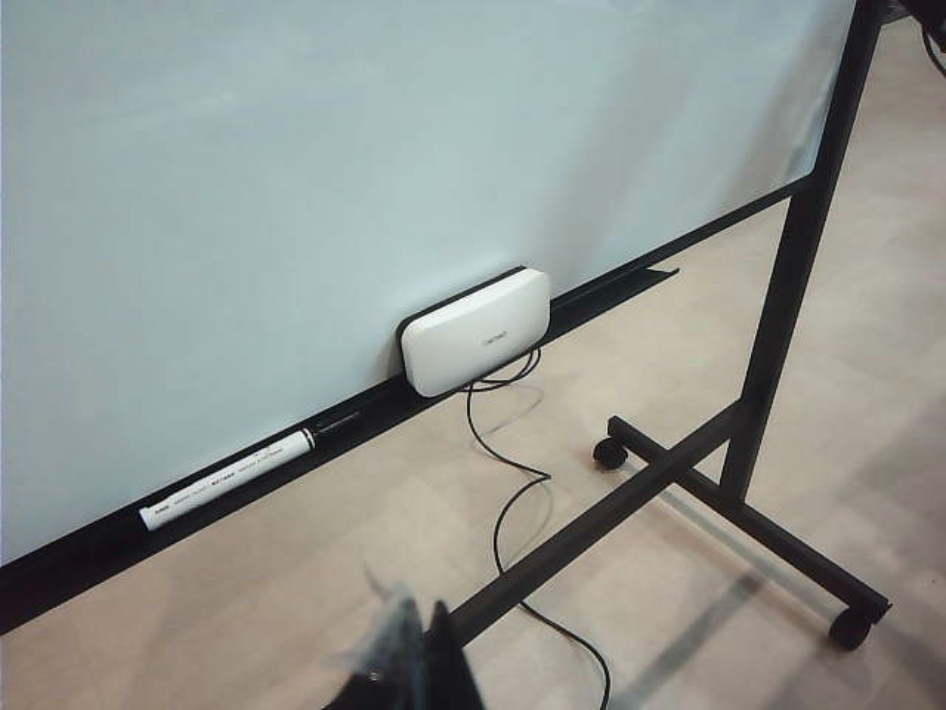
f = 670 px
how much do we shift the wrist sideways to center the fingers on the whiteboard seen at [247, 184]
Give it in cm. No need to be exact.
Roughly 12 cm left for the whiteboard seen at [247, 184].
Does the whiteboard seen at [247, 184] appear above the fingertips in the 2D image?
Yes.
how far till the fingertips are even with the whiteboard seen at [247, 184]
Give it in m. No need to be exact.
The whiteboard seen at [247, 184]: 0.29 m.
